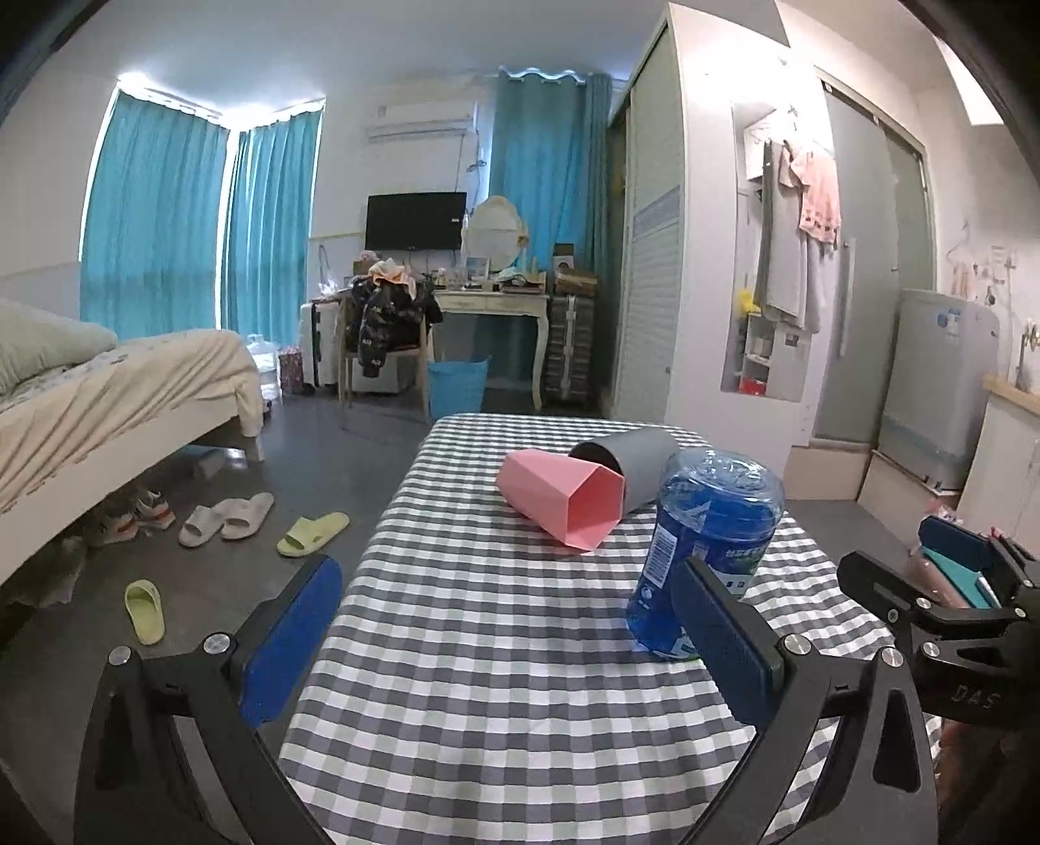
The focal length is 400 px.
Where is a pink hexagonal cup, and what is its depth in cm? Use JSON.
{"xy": [554, 485], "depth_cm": 28.1}
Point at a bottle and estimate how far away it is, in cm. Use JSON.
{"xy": [720, 506], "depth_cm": 15.9}
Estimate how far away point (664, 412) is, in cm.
130.3
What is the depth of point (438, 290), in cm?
225.6
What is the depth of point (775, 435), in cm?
129.3
